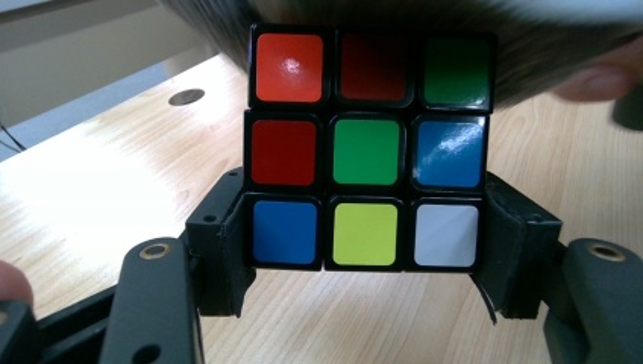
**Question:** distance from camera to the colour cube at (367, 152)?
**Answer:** About 8.2 cm.

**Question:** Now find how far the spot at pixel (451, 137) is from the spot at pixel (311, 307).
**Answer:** About 14.7 cm.

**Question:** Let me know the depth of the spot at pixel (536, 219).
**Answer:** About 7.1 cm.

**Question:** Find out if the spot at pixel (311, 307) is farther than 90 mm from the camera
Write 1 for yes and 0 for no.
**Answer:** 1

